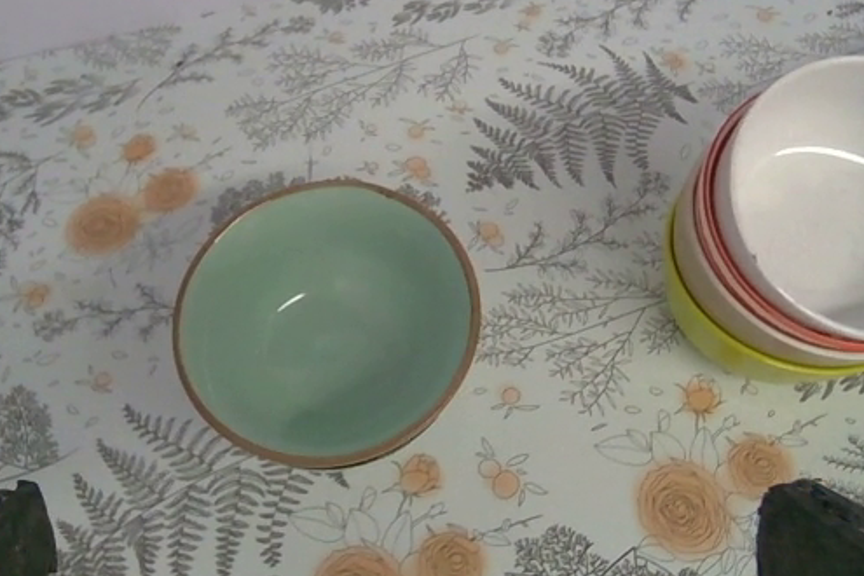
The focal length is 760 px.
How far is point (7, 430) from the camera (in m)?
0.357
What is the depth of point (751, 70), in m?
0.467
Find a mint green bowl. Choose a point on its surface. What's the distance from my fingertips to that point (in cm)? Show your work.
Where the fingertips would meet: at (399, 527), depth: about 9.5 cm
Mint green bowl: at (329, 299), depth: about 33.7 cm
Ahead = object depth - fingertip depth = 33.7 - 9.5 = 24.2 cm
Right of the fingertips: about -2.7 cm
Down from the fingertips: about -1.5 cm
Total distance = sqrt(ahead^2 + right^2 + down^2) = sqrt(24.2^2 + (-2.7)^2 + (-1.5)^2) = 24.4 cm
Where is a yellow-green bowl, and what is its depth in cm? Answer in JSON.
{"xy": [739, 360], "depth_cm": 32.6}
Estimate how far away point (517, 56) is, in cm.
47.8
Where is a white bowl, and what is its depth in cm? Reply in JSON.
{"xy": [863, 185], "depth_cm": 33.4}
